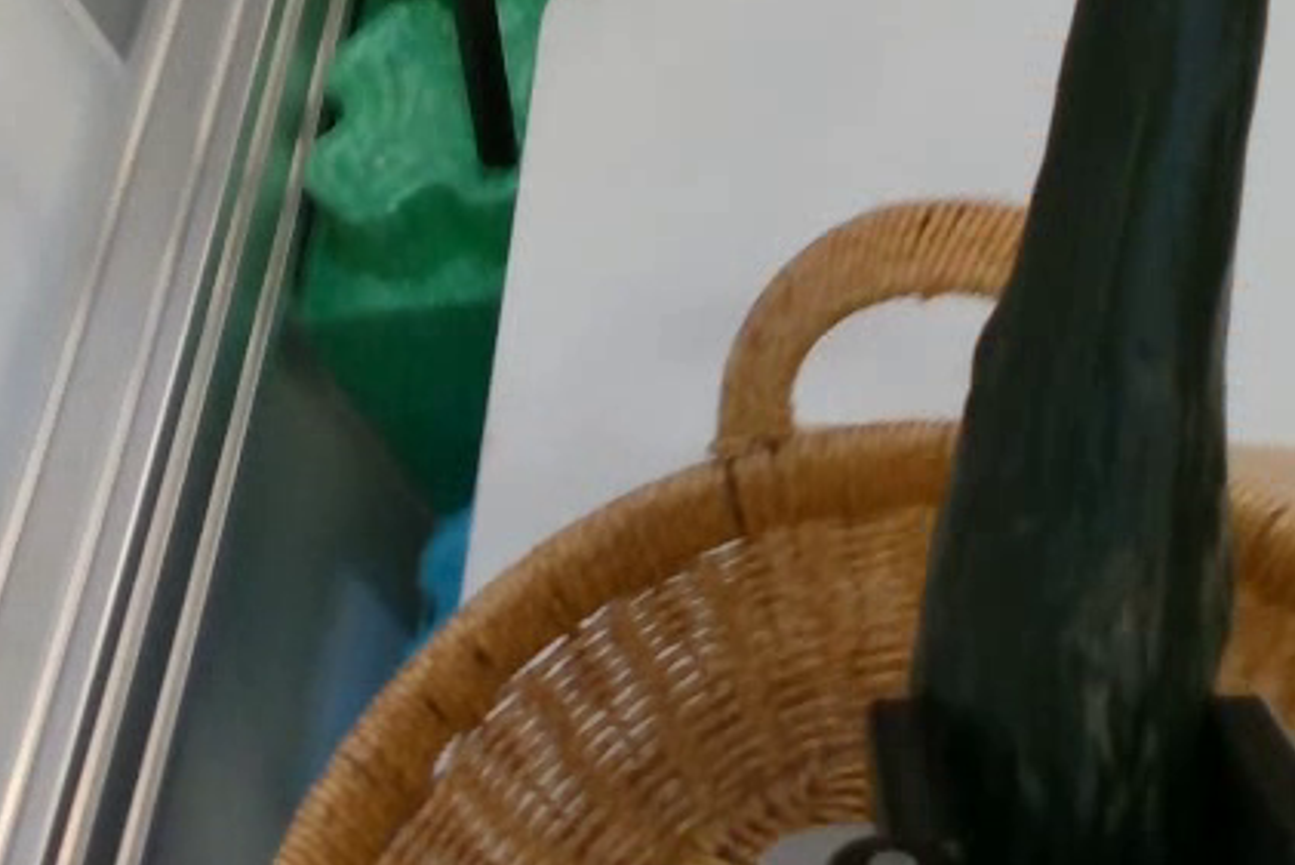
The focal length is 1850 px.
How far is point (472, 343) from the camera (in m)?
0.804
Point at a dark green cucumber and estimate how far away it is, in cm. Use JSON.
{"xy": [1081, 574], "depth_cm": 17.1}
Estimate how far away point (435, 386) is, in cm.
82.8
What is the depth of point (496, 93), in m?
0.701
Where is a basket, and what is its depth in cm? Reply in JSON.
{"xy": [650, 697], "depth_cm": 44.7}
